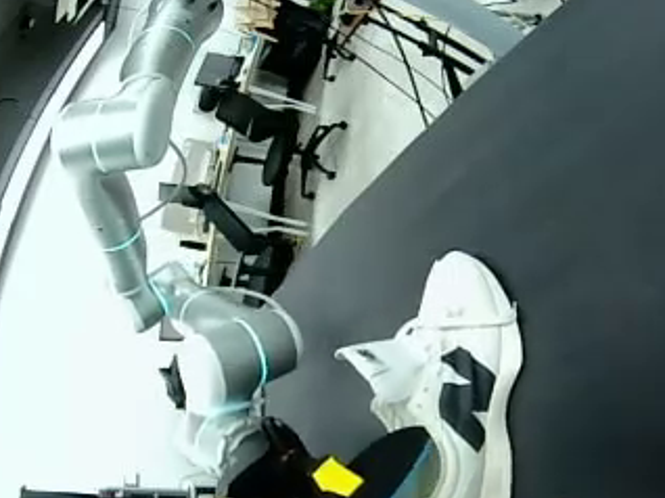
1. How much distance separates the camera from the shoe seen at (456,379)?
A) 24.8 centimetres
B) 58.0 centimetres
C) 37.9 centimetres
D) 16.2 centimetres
C
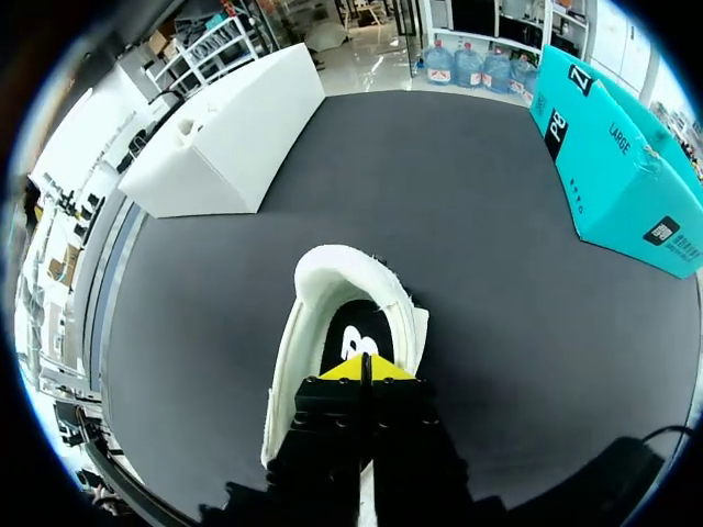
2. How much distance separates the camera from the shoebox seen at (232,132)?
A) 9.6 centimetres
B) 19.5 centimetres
B
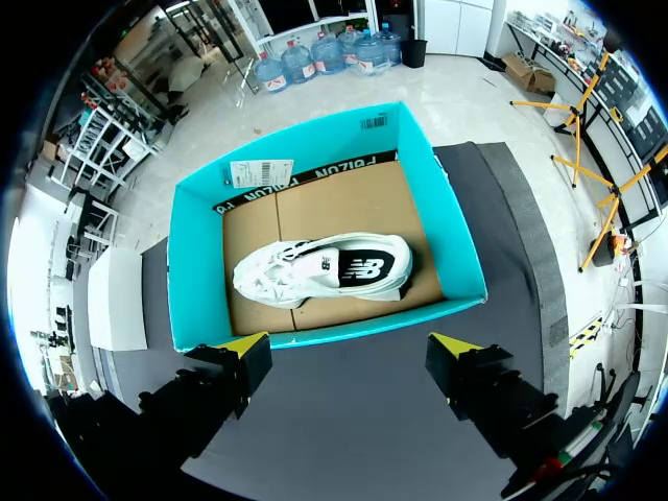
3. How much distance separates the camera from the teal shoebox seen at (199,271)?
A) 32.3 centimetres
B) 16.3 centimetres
A
